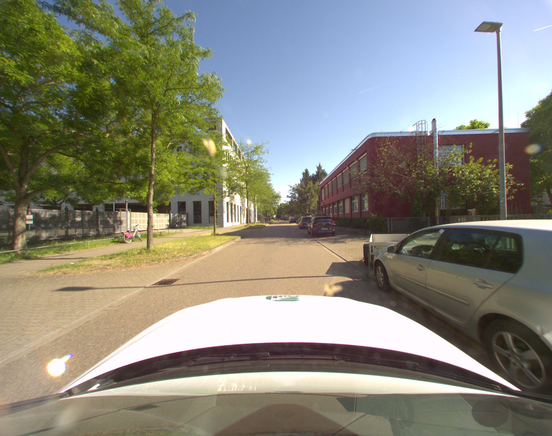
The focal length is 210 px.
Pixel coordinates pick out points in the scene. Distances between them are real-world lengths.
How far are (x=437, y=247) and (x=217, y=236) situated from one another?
14.6 meters

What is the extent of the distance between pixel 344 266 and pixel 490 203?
15.5 meters

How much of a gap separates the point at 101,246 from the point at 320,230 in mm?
13635

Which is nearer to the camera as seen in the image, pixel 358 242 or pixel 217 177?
pixel 358 242

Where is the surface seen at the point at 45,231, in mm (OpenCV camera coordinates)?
(-15920, 1013, 14013)

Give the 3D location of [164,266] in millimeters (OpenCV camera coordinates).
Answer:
(-3839, 1641, 6858)

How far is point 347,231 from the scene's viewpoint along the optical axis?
62.9 ft

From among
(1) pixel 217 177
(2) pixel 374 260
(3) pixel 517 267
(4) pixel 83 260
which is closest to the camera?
(3) pixel 517 267

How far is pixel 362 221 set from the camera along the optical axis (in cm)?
1676

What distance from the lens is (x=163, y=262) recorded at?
293 inches

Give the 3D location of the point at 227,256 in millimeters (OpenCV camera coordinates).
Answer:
(-2165, 1630, 8559)

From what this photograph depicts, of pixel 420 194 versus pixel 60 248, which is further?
pixel 420 194

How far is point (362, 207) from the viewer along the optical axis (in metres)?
21.8

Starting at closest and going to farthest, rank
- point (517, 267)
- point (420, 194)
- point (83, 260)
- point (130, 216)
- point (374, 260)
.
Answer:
point (517, 267) → point (374, 260) → point (83, 260) → point (420, 194) → point (130, 216)

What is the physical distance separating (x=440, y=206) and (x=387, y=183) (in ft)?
23.4

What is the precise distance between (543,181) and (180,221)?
47.2 m

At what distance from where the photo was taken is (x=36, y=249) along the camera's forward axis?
925cm

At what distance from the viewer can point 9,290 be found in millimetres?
4702

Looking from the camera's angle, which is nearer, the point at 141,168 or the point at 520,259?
the point at 520,259

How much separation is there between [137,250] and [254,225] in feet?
92.3

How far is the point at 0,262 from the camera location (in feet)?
24.3

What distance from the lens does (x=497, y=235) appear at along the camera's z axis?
2.13m

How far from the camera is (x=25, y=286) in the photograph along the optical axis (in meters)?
4.95
